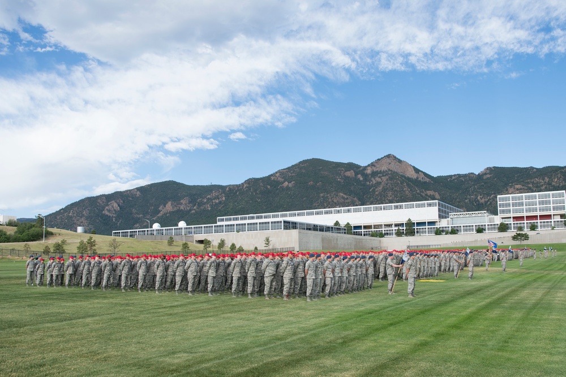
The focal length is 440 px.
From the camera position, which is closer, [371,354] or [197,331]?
[371,354]

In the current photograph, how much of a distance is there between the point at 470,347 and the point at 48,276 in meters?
21.2

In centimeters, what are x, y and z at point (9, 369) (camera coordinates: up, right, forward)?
(-291, -439, 701)

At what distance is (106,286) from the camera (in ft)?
69.9

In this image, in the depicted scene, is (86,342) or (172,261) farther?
(172,261)

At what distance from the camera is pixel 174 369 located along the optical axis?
701 cm

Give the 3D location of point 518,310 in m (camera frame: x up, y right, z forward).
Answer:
(-3.75, 7.20, 13.40)

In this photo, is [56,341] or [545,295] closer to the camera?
[56,341]

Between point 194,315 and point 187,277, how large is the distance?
7156 mm

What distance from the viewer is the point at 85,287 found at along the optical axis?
72.3 feet

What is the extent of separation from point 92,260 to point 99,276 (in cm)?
108

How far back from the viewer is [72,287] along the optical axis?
21969 mm

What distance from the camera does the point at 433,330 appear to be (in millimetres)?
10273

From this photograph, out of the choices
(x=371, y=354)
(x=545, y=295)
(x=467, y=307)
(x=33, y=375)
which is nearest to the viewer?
(x=33, y=375)

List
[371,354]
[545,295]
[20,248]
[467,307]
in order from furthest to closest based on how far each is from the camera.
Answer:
[20,248], [545,295], [467,307], [371,354]

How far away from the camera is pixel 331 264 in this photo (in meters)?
18.0

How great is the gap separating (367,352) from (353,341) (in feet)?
2.94

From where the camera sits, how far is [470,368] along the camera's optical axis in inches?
285

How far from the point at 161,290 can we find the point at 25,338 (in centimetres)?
1093

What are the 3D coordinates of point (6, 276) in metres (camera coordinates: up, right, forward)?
(-5.60, -17.53, 27.73)

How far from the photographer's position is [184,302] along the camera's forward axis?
1589 centimetres

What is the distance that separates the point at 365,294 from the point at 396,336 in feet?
30.3

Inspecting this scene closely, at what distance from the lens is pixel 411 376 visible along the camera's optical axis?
22.1 ft
